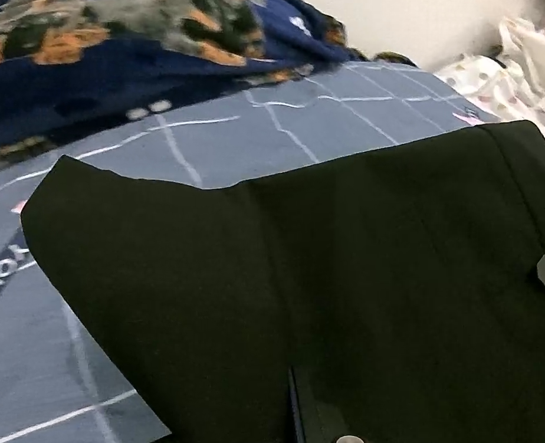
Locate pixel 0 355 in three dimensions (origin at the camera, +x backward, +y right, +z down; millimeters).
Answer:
(-170, -173, 78)

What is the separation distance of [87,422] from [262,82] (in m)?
0.44

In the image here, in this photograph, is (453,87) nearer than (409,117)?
No

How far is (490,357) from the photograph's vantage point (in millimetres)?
130

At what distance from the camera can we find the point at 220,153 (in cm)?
34.1

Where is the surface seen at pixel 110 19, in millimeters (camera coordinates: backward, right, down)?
(-326, -171, -230)

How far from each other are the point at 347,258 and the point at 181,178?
19.9cm

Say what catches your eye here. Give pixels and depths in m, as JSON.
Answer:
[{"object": "dark blue patterned blanket", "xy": [53, 75], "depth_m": 0.295}]

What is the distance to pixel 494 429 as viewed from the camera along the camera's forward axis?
0.356 ft

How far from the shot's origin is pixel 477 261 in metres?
0.16

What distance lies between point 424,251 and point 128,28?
0.36 metres

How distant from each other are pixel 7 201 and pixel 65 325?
158mm

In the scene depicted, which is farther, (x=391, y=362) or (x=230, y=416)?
(x=391, y=362)

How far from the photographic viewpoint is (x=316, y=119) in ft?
1.38

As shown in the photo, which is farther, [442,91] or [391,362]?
[442,91]

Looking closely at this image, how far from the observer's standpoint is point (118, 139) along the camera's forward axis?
34.2 cm

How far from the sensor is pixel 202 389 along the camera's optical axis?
0.09m

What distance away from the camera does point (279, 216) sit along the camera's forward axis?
15.6cm
